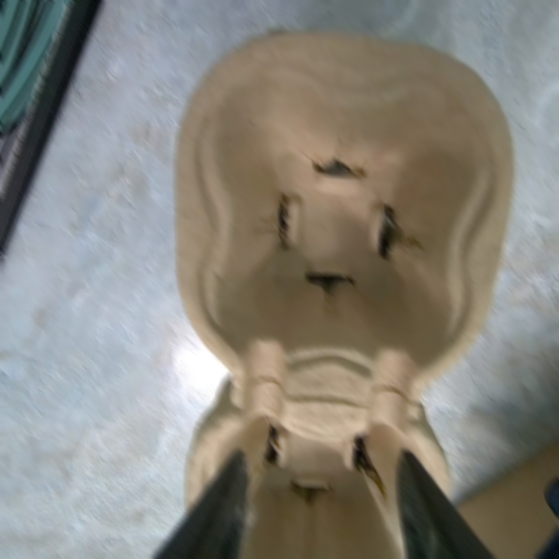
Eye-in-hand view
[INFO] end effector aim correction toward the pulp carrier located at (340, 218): 1.0cm right and 5.1cm up.
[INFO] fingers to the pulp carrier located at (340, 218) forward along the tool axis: 7.4cm.
